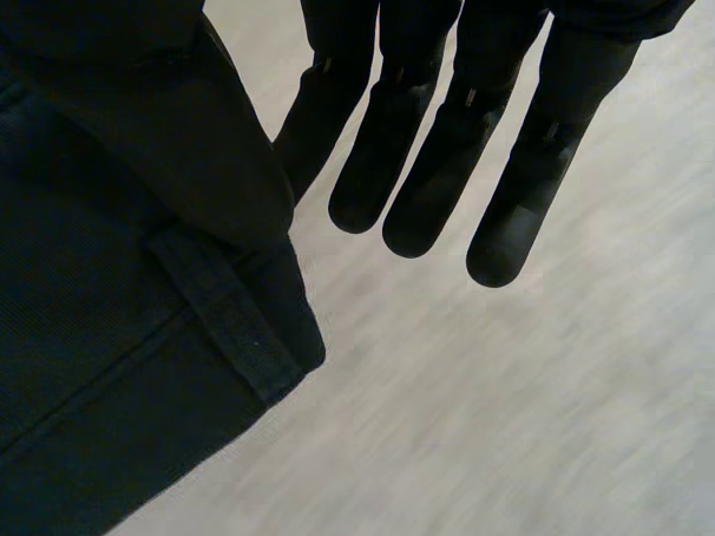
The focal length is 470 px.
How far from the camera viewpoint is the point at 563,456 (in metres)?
0.534

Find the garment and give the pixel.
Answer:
(83, 346)

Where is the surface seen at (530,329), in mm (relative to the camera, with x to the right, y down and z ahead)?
(210, 75, 567)

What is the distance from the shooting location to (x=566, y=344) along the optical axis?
563 millimetres

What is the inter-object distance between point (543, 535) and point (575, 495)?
57 mm

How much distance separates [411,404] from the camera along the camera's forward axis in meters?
0.546

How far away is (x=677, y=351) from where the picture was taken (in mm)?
563

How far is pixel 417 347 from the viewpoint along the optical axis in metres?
0.561

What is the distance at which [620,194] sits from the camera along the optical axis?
60.8 centimetres

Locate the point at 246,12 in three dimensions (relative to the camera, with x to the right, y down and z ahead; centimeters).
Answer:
(-16.2, -37.2, 67.1)

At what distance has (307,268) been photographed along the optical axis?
0.582 meters

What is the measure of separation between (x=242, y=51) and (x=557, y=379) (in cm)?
60.5

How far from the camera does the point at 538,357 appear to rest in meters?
0.560

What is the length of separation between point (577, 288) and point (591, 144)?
0.199 metres

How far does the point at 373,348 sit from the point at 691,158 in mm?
492
